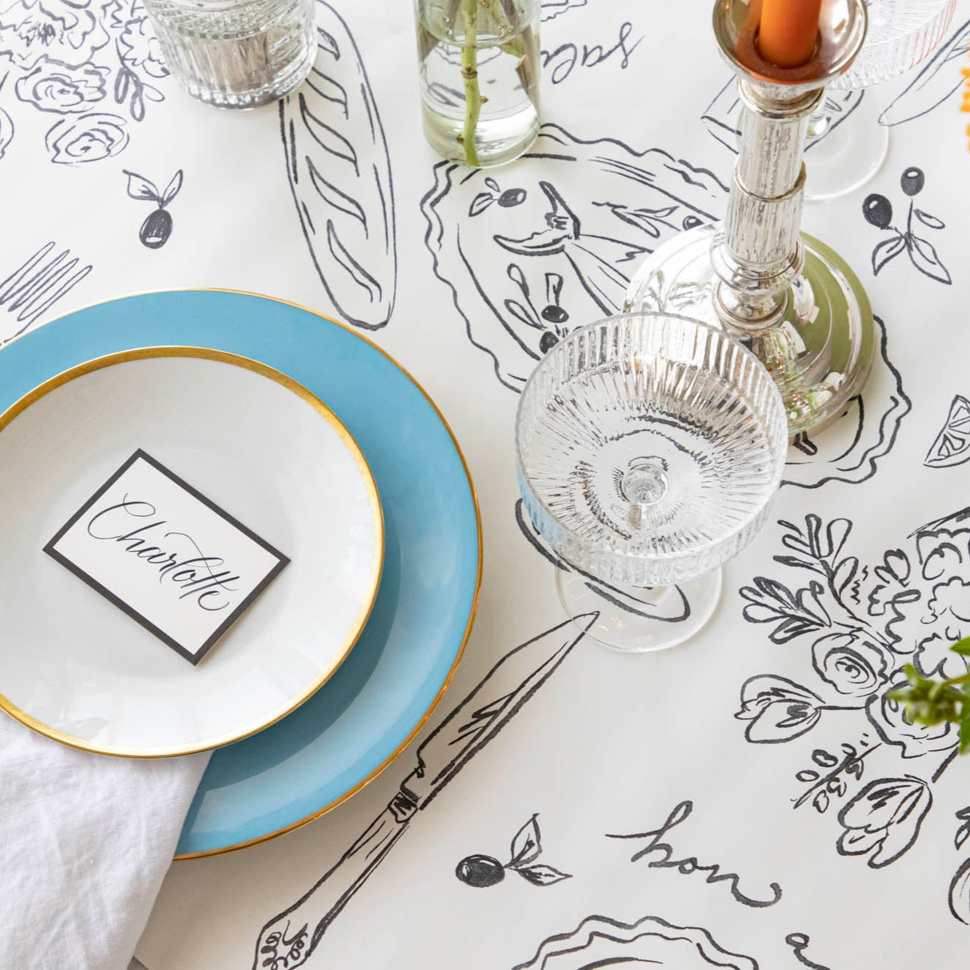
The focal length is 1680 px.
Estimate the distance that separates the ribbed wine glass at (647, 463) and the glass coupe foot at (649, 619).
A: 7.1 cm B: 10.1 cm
A
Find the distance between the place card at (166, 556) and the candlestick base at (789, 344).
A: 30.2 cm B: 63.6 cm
A
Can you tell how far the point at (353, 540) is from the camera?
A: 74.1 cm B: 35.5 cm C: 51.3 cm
A
